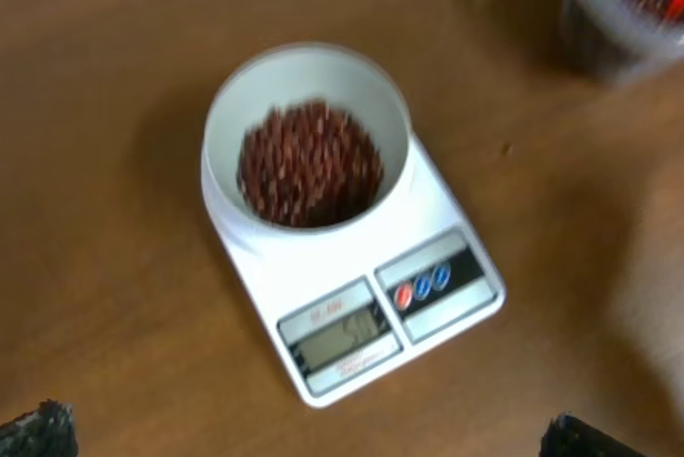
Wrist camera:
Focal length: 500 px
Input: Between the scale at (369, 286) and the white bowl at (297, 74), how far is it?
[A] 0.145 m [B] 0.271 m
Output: [A] 0.145 m
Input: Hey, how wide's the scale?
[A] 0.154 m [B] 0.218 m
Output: [A] 0.154 m
